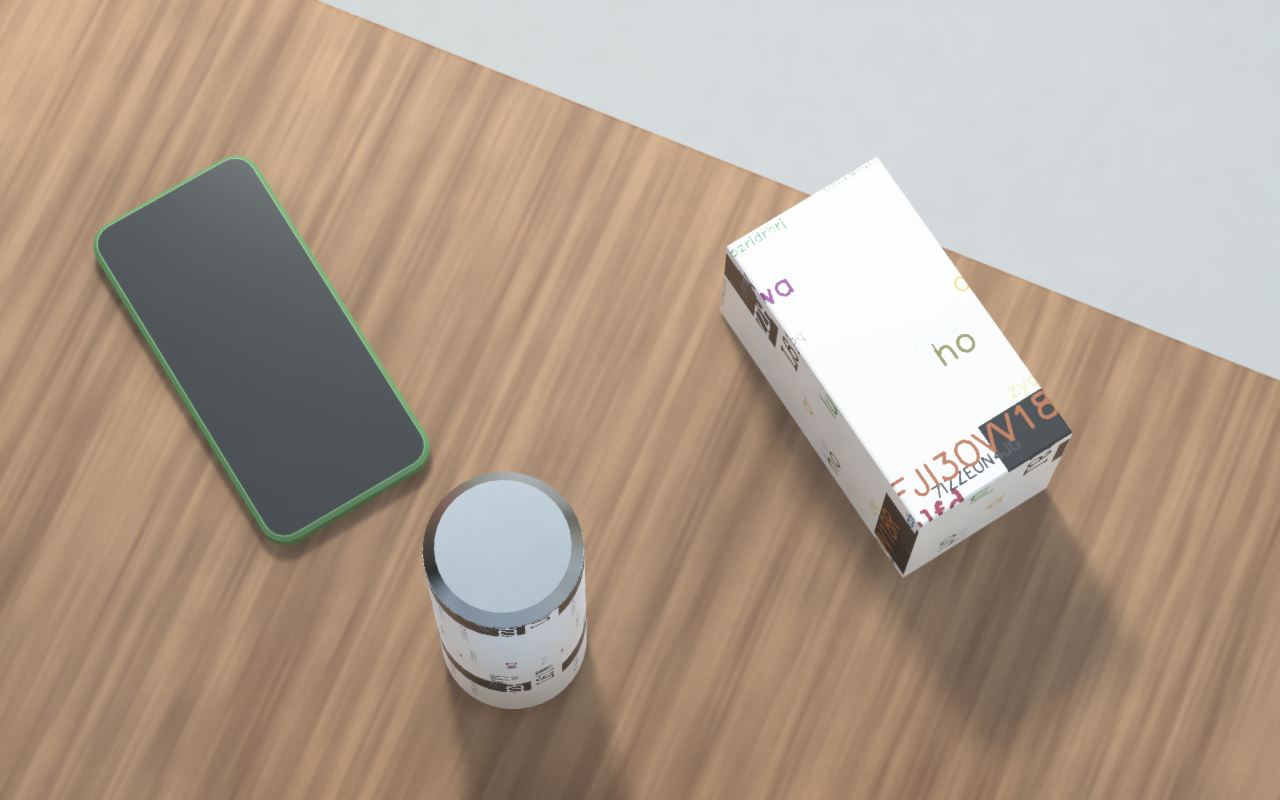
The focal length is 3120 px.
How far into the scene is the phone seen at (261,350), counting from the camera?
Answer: 117.2 centimetres
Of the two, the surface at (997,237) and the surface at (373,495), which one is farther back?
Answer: the surface at (997,237)
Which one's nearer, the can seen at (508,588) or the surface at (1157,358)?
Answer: the can seen at (508,588)
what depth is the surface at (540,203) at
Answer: 120.0 centimetres
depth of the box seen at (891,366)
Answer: 110.6 centimetres
